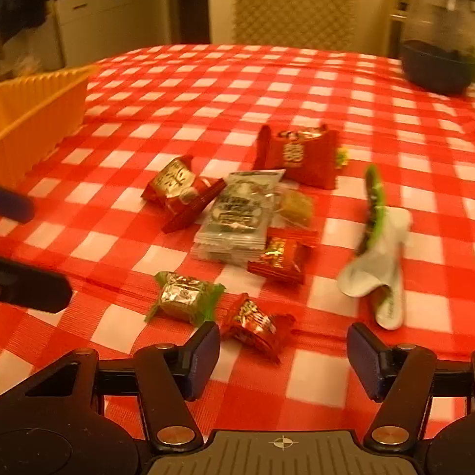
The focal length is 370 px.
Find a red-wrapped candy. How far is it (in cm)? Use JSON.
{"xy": [254, 328], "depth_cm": 17.2}
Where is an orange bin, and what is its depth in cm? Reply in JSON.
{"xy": [10, 128], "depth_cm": 24.9}
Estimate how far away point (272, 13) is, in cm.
108.7
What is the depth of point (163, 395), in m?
0.070
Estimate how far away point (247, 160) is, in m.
0.319
